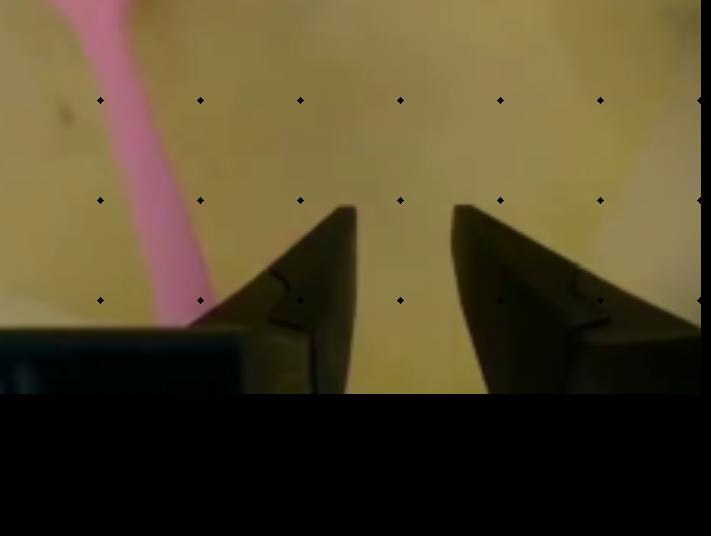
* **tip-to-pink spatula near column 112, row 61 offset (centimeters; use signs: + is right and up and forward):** -8.0, +2.6, +4.6
